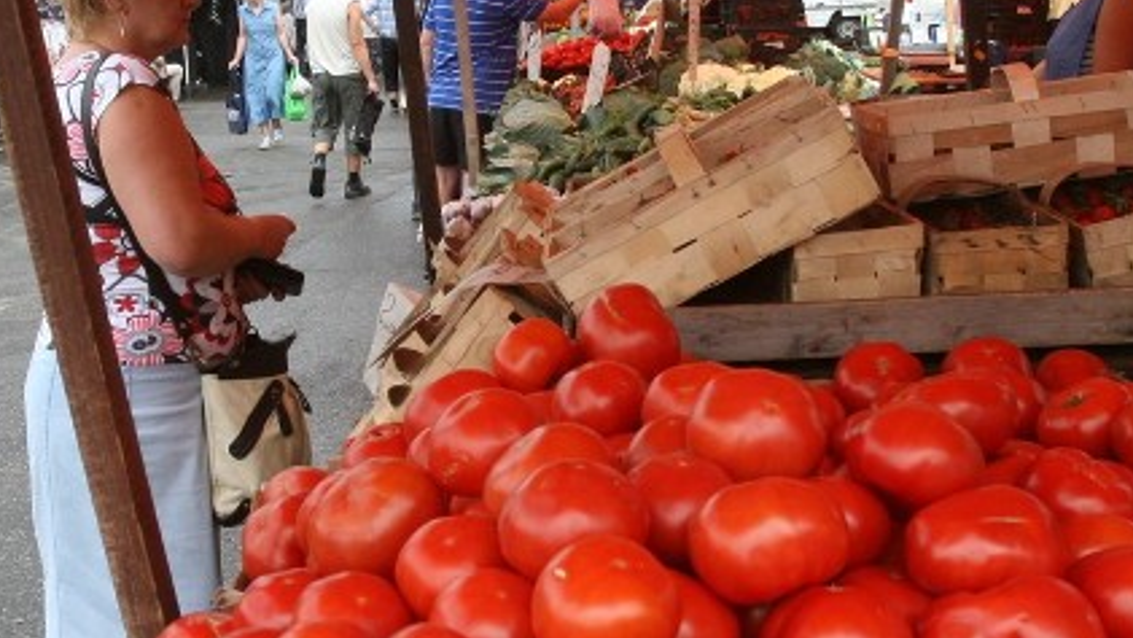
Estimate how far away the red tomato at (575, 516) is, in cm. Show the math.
Endpoints: (497, 541), (640, 495)
Actual size: about 18.2 cm
Size in pixels = sqrt((640 - 497)^2 + (541 - 495)^2) = 150 px
Focal length: about 1500 px
Depth = focal length * actual size / size in pixels = 1500 * 18.2 / 150 = 182.0 cm
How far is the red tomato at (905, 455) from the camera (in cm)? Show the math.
Endpoints: (843, 457), (984, 457)
Actual size: about 19.2 cm
Size in pixels = 984 - 843 = 141 px
Depth = focal length * actual size / size in pixels = 1500 * 19.2 / 141 = 204.3 cm
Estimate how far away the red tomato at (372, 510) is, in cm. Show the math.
Endpoints: (300, 513), (441, 513)
Actual size: about 19.3 cm
Size in pixels = 441 - 300 = 141 px
Depth = focal length * actual size / size in pixels = 1500 * 19.3 / 141 = 205.3 cm
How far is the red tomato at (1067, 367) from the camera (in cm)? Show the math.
Endpoints: (1036, 379), (1100, 356)
Actual size: about 12.3 cm
Size in pixels = sqrt((1100 - 1036)^2 + (379 - 356)^2) = 68 px
Depth = focal length * actual size / size in pixels = 1500 * 12.3 / 68 = 271.3 cm
